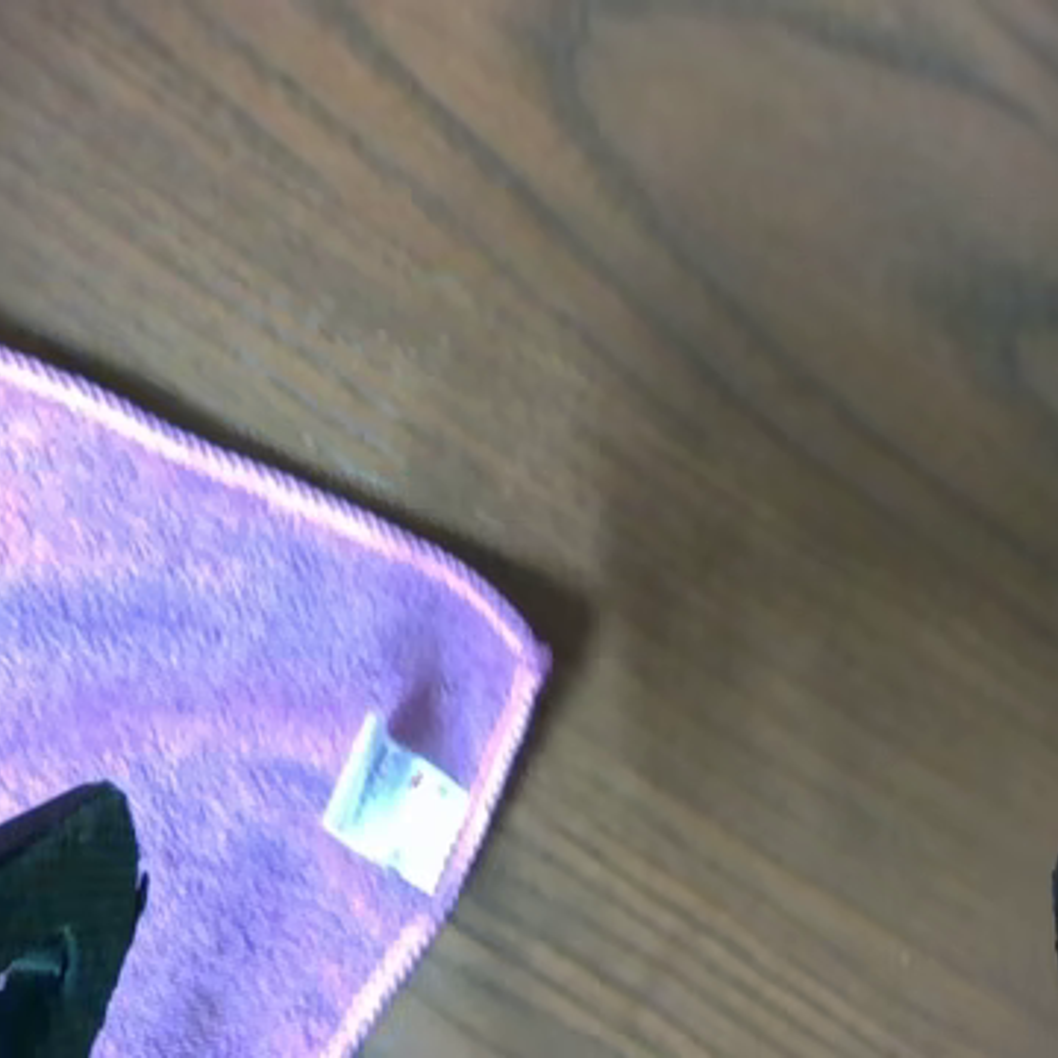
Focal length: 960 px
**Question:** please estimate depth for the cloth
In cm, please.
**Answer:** 18 cm

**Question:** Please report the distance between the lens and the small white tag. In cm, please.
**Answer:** 19 cm

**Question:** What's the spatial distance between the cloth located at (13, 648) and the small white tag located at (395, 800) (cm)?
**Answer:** 8 cm

